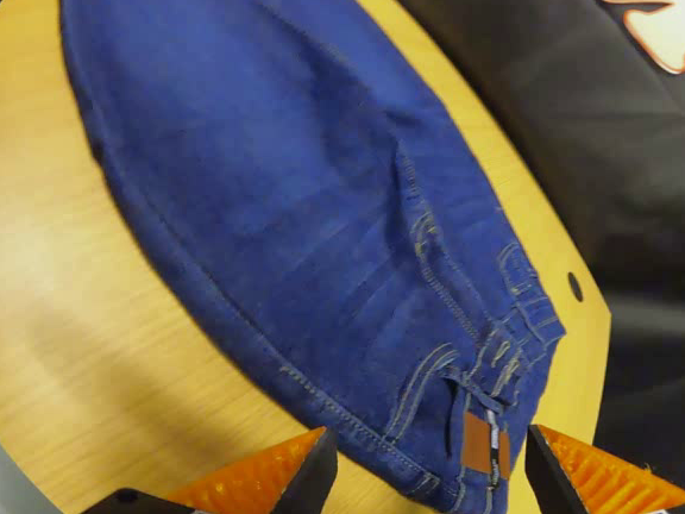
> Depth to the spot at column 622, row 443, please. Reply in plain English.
It's 53.4 centimetres away.
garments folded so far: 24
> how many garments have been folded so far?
24 garments have been folded so far.
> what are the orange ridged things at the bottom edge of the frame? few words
the gripper's fingers
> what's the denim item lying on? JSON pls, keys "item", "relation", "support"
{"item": "jeans", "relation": "on", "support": "wooden table"}
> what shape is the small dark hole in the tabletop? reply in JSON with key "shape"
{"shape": "oval"}
